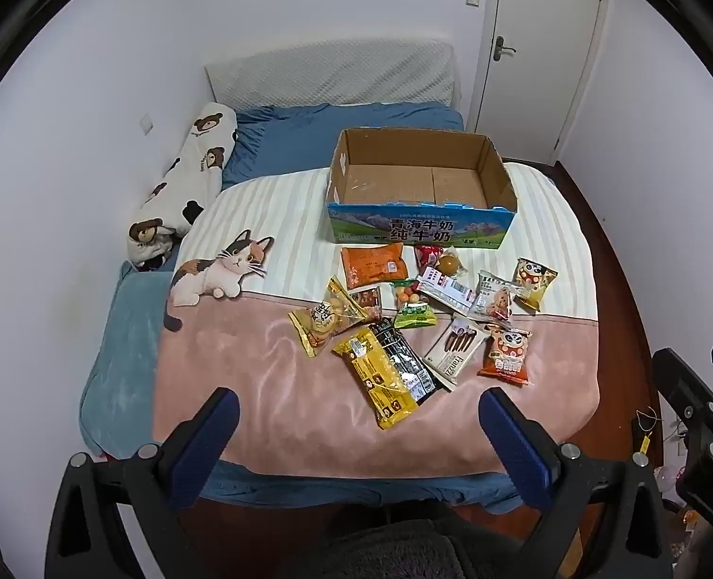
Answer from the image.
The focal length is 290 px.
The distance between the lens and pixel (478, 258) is 49.5 centimeters.
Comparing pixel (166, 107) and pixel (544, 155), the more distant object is pixel (544, 155).
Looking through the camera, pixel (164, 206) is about 91.5 centimeters away.
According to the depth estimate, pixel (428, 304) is 46.5 centimeters from the camera.
